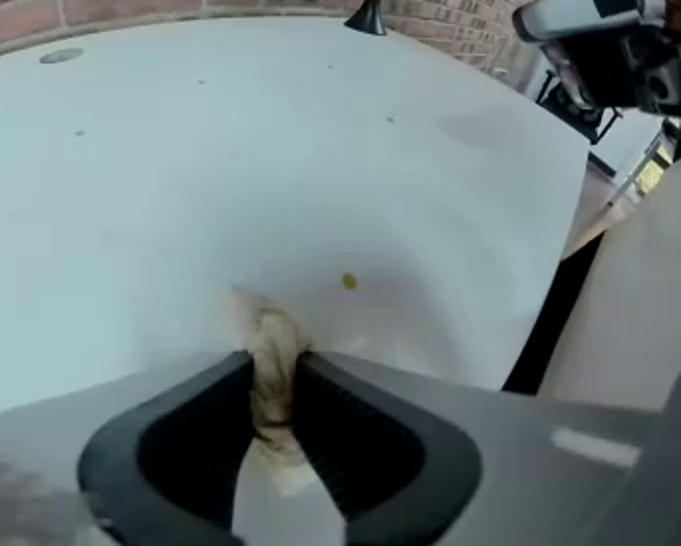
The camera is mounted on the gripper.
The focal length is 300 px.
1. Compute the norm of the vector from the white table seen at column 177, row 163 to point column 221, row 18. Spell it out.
Forty-six centimetres.
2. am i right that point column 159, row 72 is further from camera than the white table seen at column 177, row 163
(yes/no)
Yes.
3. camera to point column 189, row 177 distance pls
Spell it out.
Sixteen centimetres.
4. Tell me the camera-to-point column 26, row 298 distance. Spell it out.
Nine centimetres.
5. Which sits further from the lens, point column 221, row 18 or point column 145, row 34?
Point column 221, row 18.
